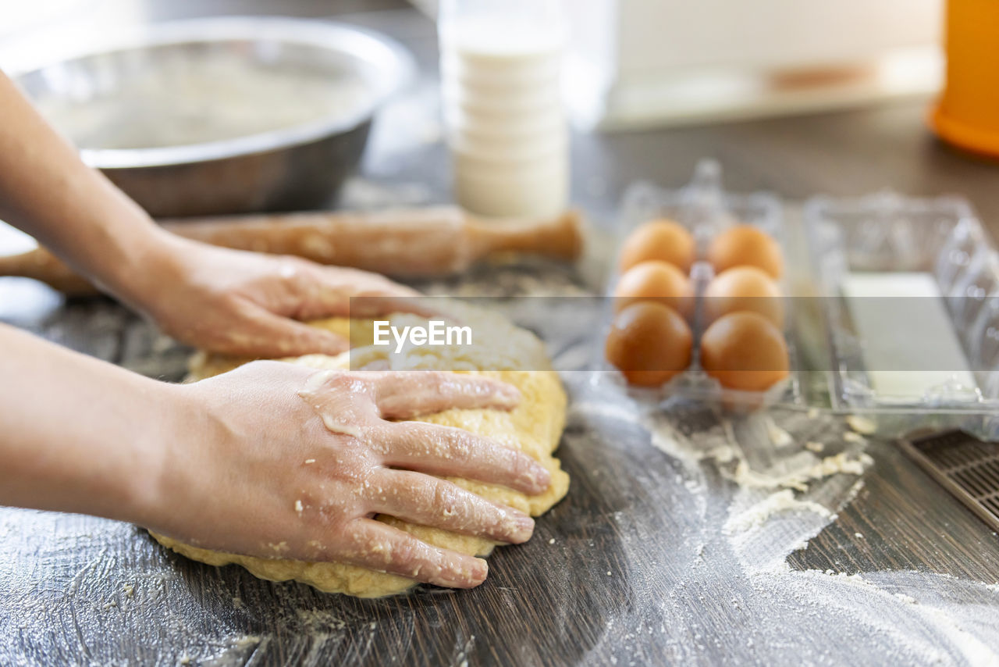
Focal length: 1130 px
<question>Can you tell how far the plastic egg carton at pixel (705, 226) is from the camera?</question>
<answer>Around 27.7 inches</answer>
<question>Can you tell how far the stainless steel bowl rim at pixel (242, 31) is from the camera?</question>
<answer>Around 33.5 inches</answer>
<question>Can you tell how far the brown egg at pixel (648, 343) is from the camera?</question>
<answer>Around 22.6 inches</answer>
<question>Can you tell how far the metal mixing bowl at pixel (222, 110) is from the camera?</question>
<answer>Around 31.6 inches</answer>
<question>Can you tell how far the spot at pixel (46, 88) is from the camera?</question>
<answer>Around 31.0 inches</answer>
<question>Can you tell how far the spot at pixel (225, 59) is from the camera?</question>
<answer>Around 33.3 inches</answer>
